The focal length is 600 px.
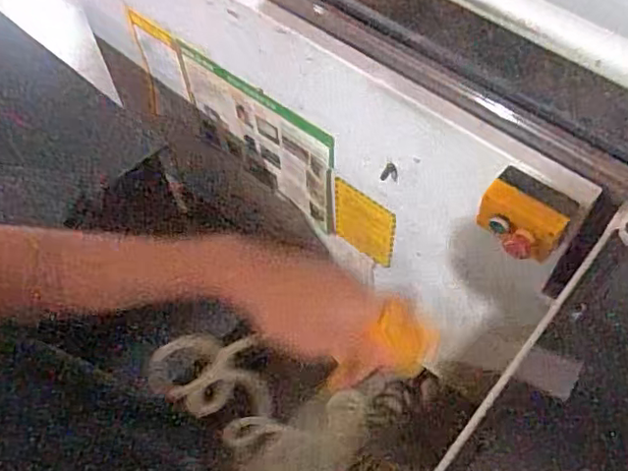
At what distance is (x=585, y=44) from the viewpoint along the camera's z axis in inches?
18.04

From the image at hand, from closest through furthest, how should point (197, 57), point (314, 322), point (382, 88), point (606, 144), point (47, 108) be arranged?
point (314, 322) < point (606, 144) < point (382, 88) < point (197, 57) < point (47, 108)

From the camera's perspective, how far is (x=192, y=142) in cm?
138.4

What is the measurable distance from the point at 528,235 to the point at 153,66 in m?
0.908

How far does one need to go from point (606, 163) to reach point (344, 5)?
471mm

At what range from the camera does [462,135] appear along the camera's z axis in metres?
0.826

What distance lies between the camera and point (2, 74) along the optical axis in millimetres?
1271

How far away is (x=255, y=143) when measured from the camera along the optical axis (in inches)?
48.47

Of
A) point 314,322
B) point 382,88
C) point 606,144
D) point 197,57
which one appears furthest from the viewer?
point 197,57

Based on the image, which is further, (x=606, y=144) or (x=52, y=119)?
(x=52, y=119)

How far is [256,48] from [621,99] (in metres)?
0.568

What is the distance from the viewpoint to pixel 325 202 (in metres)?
1.165

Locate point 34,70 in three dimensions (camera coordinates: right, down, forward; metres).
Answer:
(-0.559, -0.332, 1.272)

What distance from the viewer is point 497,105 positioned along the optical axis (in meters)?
0.850

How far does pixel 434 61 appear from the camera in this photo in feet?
2.959

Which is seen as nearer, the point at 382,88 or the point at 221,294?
the point at 221,294

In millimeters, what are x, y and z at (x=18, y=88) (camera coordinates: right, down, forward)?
(-592, -294, 1275)

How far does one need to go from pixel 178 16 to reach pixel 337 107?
1.197ft

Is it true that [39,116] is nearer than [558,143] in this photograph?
No

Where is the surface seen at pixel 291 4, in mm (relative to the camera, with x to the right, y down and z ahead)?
(-34, -374, 989)

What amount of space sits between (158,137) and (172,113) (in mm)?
119

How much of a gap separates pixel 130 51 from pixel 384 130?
0.699 m

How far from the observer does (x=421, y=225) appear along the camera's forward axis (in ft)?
3.333
